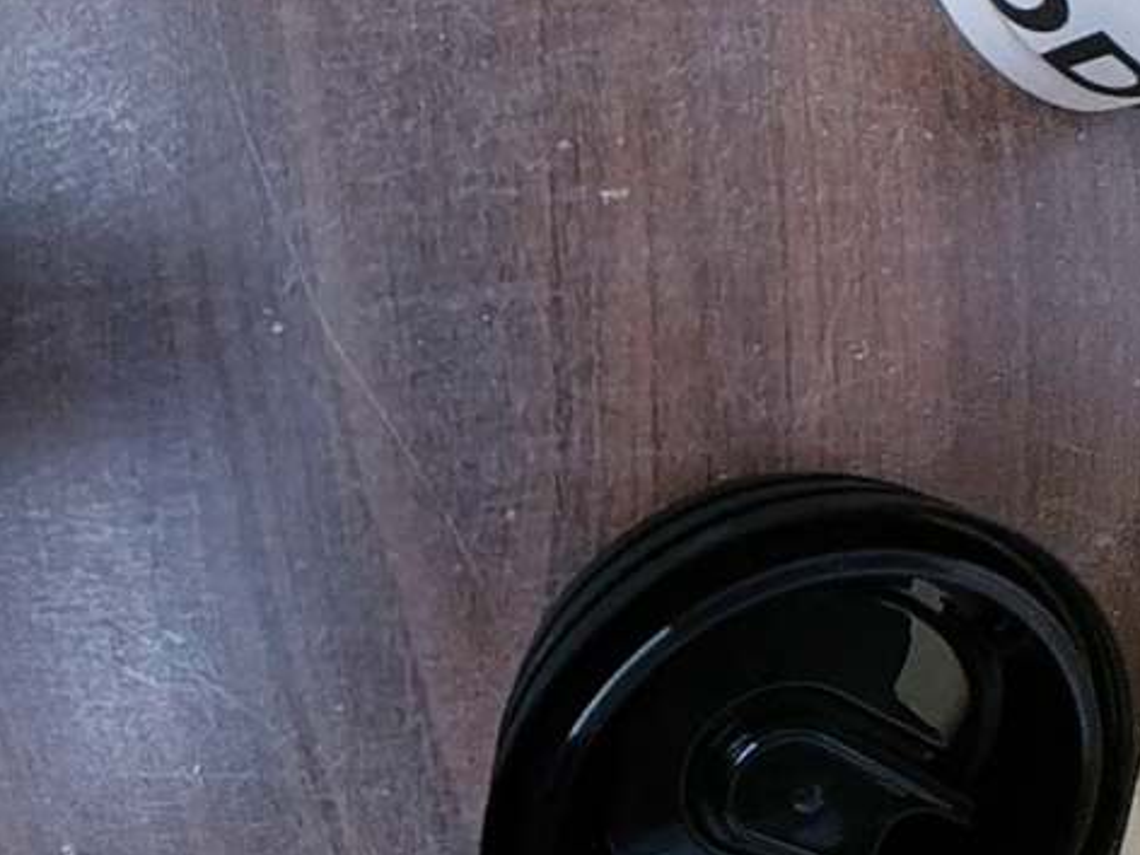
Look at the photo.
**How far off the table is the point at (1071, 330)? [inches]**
Its height is 0.0 in.

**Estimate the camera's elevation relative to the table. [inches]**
It's 4.9 in up.

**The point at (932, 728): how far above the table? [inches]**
It's 1.1 in up.

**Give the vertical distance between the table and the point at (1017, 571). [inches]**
Its height is 1.8 in.

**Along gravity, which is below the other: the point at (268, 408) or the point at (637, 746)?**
It's the point at (268, 408).

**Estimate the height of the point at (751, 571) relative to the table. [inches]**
It's 1.7 in up.

